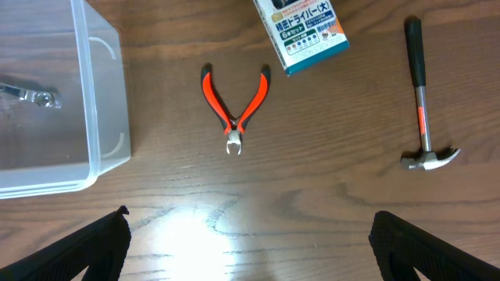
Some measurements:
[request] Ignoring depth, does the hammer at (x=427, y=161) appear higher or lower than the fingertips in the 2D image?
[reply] The hammer at (x=427, y=161) is higher in the 2D image.
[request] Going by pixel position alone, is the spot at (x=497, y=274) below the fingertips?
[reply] Yes.
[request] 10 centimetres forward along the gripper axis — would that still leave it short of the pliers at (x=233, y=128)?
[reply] Yes.
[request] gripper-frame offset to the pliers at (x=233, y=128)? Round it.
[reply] Shift 2 centimetres to the left, 5 centimetres down and 22 centimetres forward.
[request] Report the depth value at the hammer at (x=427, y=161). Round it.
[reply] It's 30 centimetres away.
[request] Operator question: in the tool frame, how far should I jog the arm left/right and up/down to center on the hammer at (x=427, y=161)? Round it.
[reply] In the gripper frame, pointing the fingers straight at the hammer at (x=427, y=161) calls for a shift of 22 centimetres to the right and 8 centimetres down.
